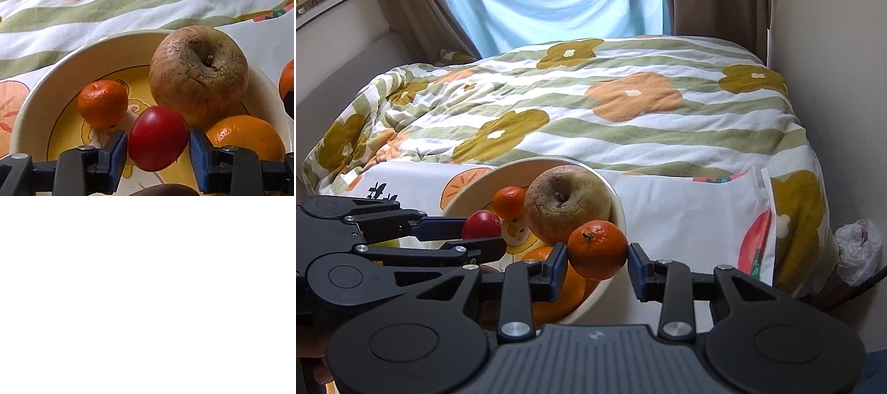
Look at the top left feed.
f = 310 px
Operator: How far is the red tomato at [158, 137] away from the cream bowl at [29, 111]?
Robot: 118 mm
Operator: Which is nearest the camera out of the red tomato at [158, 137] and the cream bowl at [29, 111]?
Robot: the red tomato
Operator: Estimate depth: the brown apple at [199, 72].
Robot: 191 mm
